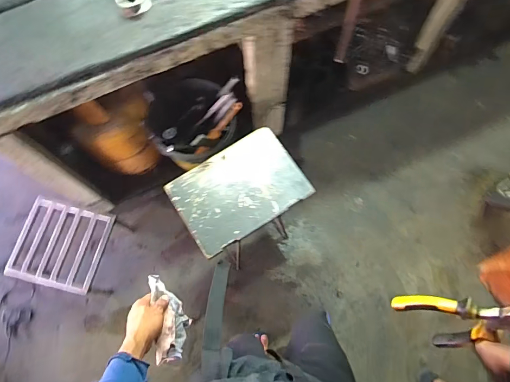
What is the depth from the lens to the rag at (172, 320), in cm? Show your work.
Edges: (157, 274), (166, 363)
Physical span parallel to the image plane ≈ 19.1 cm
Apparent span = sqrt((166 - 157)^2 + (363 - 274)^2) = 89 px
Focal length ≈ 340 px
Depth = focal length * physical span / apparent span = 340 * 19.1 / 89 = 73.0 cm
